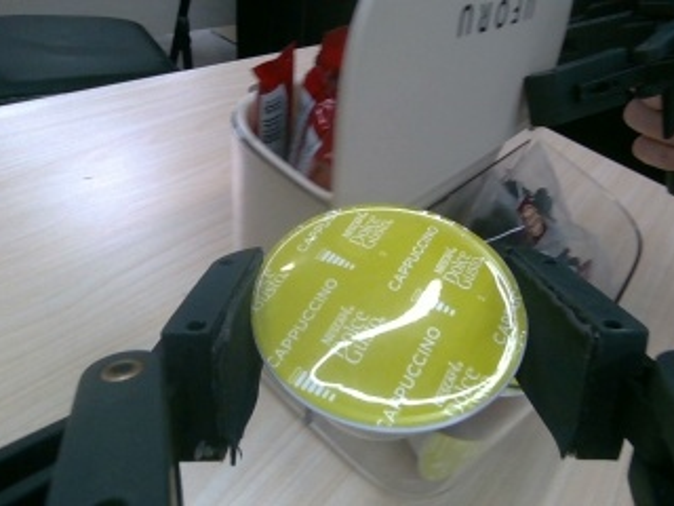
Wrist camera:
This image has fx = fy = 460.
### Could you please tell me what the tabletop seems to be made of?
The tabletop seems to be made of light-coloured wood or a wood-effect laminate.

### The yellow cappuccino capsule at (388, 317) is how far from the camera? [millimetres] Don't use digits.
eighty millimetres

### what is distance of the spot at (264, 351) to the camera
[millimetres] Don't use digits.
seventy-eight millimetres

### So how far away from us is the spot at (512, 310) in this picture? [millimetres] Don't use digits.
eighty millimetres

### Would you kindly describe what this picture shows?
A dark gripper holds a shiny yellow-green cappuccino capsule above a pale table, with an open white container of red packets and a clear container behind it.

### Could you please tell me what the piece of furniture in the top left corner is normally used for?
It looks like a chair, which is normally used for sitting on.

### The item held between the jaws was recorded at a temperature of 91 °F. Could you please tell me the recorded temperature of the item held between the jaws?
91 °F

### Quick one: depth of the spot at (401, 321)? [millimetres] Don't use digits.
seventy-nine millimetres

